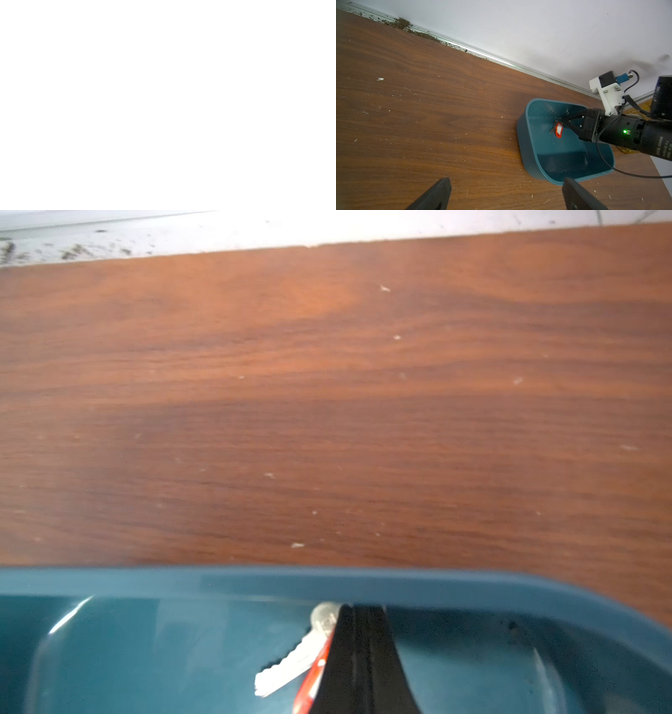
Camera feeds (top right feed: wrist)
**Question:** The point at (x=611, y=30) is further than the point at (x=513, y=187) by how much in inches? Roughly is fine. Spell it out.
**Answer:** three inches

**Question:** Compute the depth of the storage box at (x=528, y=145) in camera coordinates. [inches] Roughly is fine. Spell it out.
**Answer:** nine inches

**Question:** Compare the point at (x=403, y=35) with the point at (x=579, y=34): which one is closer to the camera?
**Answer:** the point at (x=403, y=35)

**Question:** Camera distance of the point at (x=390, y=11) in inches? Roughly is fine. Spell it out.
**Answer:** eleven inches

